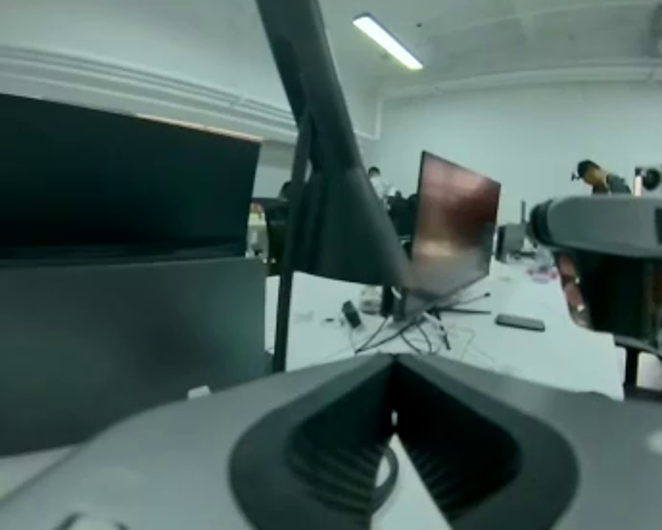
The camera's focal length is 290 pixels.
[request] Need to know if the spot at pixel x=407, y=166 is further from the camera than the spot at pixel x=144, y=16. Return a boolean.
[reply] true
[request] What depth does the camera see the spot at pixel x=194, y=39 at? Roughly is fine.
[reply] approx. 2.5 metres
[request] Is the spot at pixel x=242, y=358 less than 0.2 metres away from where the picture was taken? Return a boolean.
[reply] false
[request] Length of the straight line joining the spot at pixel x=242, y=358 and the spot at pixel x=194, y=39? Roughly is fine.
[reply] approx. 3.4 metres
